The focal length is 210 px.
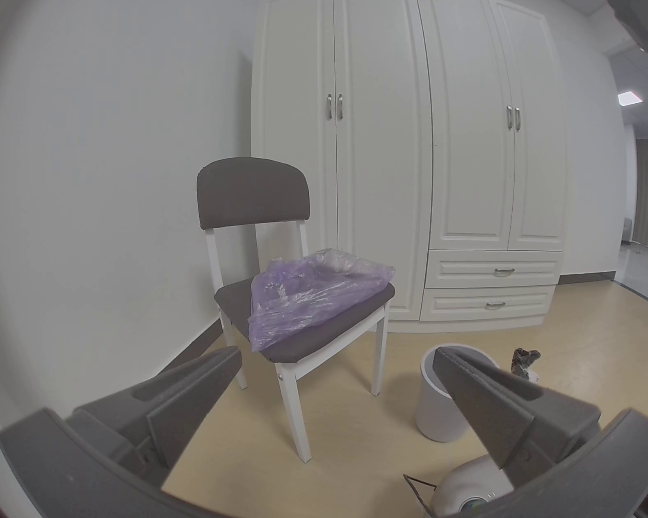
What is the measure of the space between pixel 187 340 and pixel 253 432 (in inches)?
19.50

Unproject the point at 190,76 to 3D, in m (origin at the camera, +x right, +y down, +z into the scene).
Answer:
(-0.599, -0.786, 0.648)

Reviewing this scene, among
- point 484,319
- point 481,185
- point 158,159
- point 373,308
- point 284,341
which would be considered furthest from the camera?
point 484,319

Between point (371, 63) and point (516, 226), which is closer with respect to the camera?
point (371, 63)

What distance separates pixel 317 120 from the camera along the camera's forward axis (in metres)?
0.787

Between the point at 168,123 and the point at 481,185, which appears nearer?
the point at 168,123

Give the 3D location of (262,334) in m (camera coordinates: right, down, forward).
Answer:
(-0.101, 0.123, 0.333)

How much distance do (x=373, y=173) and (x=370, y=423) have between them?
0.913 meters

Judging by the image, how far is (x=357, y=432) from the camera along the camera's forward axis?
545mm

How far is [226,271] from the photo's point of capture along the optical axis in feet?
3.567

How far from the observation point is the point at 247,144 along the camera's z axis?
1155mm

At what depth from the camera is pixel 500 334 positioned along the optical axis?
873mm

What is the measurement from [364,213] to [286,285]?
0.551 m

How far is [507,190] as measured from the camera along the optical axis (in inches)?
27.83

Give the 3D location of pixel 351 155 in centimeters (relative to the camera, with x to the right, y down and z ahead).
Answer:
(11.1, -42.4, 80.7)

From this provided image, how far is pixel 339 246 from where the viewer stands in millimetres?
937

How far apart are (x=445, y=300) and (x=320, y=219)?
2.290 ft

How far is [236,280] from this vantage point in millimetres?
1184

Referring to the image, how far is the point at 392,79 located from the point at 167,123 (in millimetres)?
920

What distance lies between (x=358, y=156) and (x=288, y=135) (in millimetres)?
316

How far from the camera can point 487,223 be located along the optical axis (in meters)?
0.771

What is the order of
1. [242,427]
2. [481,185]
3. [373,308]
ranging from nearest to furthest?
[373,308], [242,427], [481,185]

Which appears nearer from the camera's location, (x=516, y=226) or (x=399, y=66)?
(x=399, y=66)
